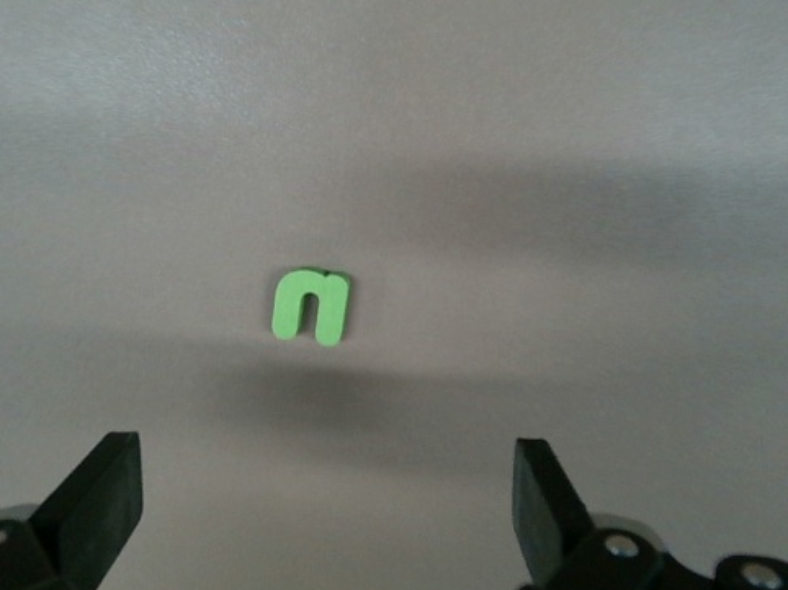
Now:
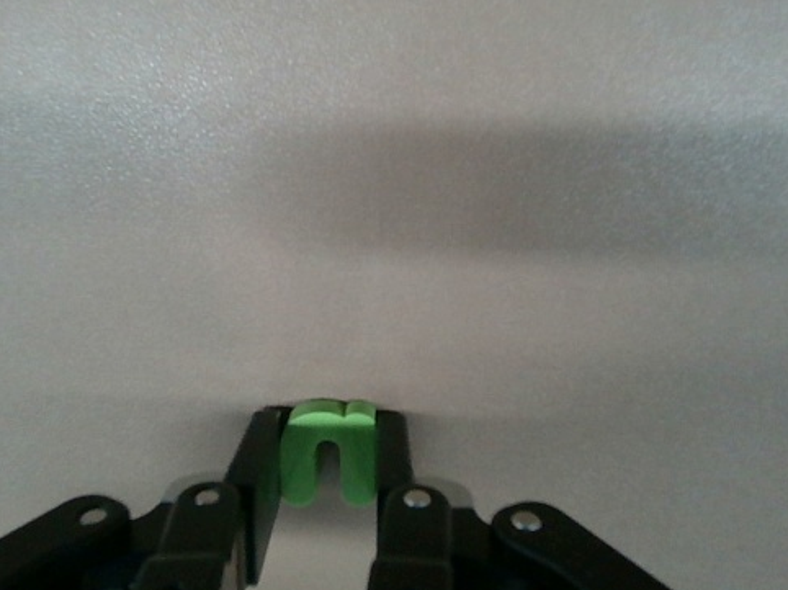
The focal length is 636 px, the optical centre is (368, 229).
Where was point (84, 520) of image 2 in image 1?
on the gripper
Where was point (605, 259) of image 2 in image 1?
[505, 166]
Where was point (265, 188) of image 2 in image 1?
[265, 105]
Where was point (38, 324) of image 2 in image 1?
[92, 199]
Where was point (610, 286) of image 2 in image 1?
[508, 186]
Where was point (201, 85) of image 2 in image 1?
[223, 28]
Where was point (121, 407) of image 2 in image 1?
[150, 264]
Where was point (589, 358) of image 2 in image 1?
[492, 239]
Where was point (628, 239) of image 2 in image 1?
[522, 152]
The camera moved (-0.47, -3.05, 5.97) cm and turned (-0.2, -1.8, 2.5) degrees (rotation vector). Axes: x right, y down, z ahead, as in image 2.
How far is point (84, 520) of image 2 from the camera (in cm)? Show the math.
Same point in image 1: it moves with the camera, so can't triangulate
Depth: about 10.8 cm
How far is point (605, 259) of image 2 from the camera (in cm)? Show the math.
Same point in image 1: (505, 166)
Lens distortion: small
With the camera's turn undone = (505, 166) rotated by (0.2, 1.8, -2.5) degrees = (523, 157)
Disparity in y = 157 - 259 = -102 px
Pixels from centre = 157 - 229 = -72 px
Depth = (focal length * move down - pixels from centre * move ahead) / disparity = (636 * (-3.05) - (-72) * 5.97) / (-102) = (-1939.8 - (-429.84)) / (-102) = -1509.96 / (-102) = 14.8 cm
